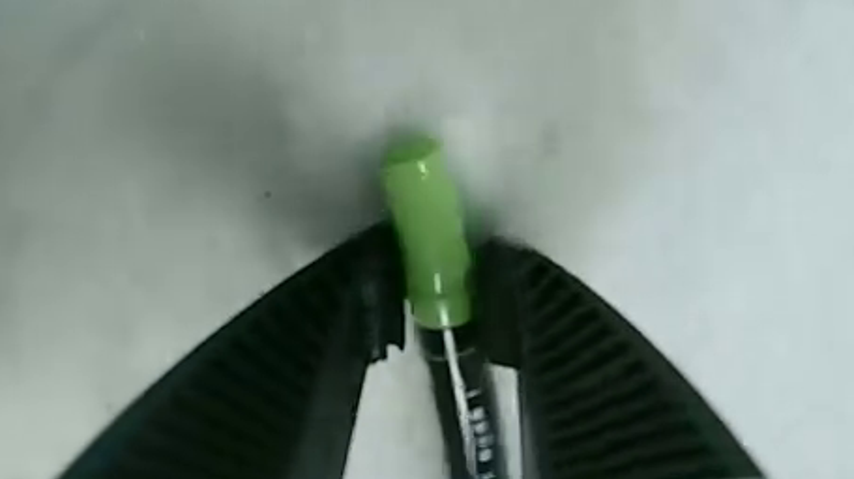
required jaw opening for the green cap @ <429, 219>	1 centimetre
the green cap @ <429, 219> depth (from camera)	13 centimetres
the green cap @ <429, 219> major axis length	3 centimetres
